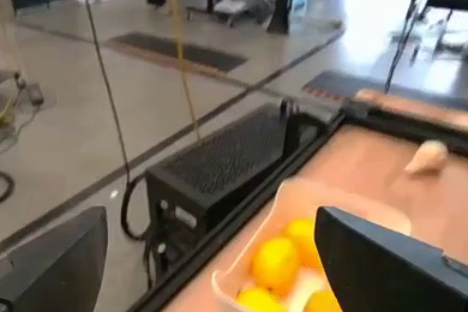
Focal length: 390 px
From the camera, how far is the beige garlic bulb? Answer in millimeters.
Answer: 583 millimeters.
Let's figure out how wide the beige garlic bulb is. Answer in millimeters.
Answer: 41 millimeters.
